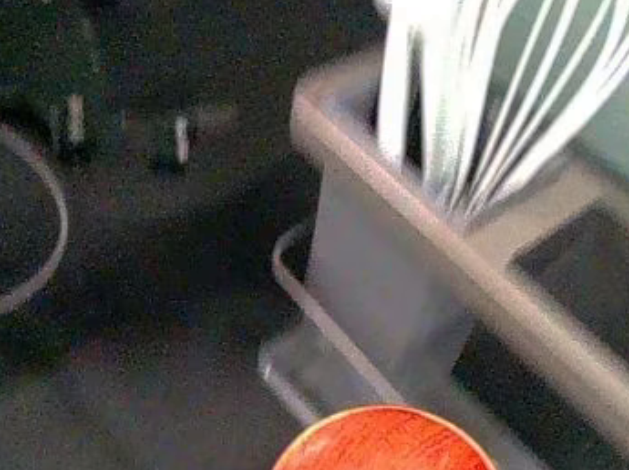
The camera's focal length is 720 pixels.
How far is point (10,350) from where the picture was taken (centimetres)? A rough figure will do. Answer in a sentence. Point (10,350) is at a depth of 34 cm.
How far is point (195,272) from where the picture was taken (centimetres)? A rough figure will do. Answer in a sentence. Point (195,272) is at a depth of 38 cm.
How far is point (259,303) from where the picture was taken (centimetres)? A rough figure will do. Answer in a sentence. Point (259,303) is at a depth of 37 cm.
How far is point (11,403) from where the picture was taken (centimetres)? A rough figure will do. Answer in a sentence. Point (11,403) is at a depth of 32 cm.
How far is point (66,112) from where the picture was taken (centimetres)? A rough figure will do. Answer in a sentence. Point (66,112) is at a depth of 29 cm.
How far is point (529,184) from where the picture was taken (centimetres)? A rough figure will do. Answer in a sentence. Point (529,184) is at a depth of 21 cm.
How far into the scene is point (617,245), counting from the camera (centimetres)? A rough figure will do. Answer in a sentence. Relative to the camera, point (617,245) sits at a depth of 21 cm.
